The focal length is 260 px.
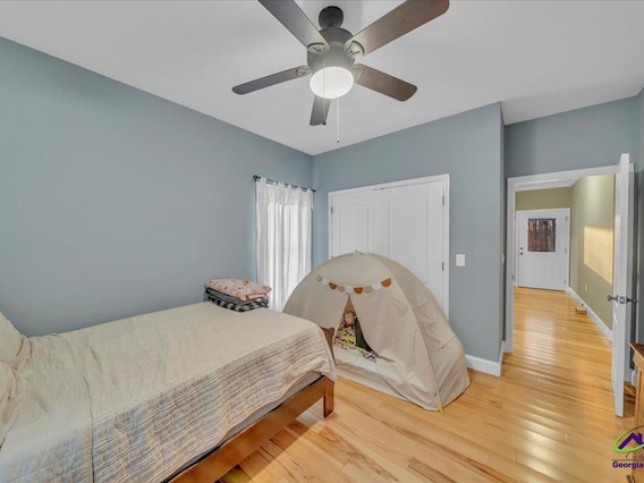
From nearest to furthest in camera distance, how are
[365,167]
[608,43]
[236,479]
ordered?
[236,479], [608,43], [365,167]

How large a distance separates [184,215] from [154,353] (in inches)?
53.8

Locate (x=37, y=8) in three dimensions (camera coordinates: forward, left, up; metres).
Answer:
(1.35, 1.54, 1.26)

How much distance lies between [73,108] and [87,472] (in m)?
2.19

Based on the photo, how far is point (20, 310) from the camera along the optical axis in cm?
157

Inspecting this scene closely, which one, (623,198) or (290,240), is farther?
(290,240)

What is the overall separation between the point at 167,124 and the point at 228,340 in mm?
1972

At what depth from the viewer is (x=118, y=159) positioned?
1987mm

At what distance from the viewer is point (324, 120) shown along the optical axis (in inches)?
74.4

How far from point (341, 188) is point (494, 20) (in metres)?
2.23

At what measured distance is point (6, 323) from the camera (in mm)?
1364

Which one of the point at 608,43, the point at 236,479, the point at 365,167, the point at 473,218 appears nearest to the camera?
the point at 236,479

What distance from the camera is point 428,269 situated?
2.92 meters

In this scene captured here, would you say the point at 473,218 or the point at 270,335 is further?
the point at 473,218

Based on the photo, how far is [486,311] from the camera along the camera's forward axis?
2.60 m

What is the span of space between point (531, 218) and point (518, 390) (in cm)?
569

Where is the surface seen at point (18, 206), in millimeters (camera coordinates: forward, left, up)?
(1569, 1925, 220)

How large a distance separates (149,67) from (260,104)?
88cm

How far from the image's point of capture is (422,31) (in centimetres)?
158

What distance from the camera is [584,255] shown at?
511 cm

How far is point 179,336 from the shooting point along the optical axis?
1.65 metres

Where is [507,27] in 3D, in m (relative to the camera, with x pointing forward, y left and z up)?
(1.59, -1.06, 1.24)

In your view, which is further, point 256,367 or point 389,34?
point 256,367
